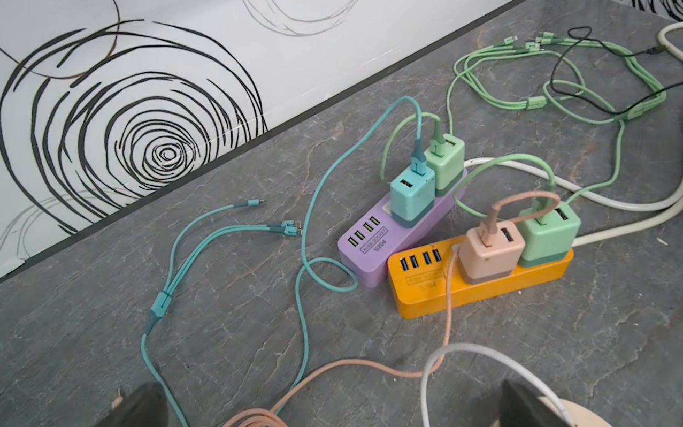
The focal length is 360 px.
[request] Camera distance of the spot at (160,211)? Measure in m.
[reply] Its depth is about 0.460 m.
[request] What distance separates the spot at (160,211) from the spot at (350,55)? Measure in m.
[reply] About 0.350 m, straight-line.
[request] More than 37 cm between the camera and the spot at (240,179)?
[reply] yep
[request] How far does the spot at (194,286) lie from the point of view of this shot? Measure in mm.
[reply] The camera is 391 mm from the spot at (194,286).
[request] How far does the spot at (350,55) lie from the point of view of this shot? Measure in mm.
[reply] 550 mm from the camera.
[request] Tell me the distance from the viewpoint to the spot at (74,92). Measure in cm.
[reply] Somewhere near 40.1 cm.
